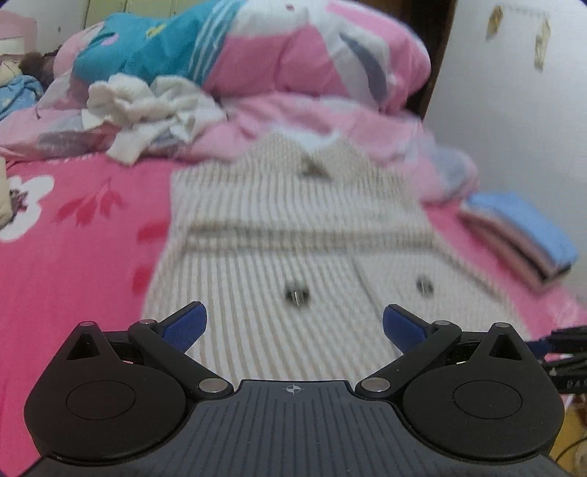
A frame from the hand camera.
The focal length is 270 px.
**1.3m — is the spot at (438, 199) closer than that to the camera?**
Yes

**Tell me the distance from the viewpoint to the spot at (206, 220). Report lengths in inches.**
About 12.2in

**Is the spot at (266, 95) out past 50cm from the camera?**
Yes

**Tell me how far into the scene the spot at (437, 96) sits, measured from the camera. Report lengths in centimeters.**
About 162.5cm

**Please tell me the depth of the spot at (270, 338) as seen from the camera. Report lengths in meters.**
About 0.226m

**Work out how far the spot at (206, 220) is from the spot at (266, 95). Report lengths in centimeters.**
About 45.9cm

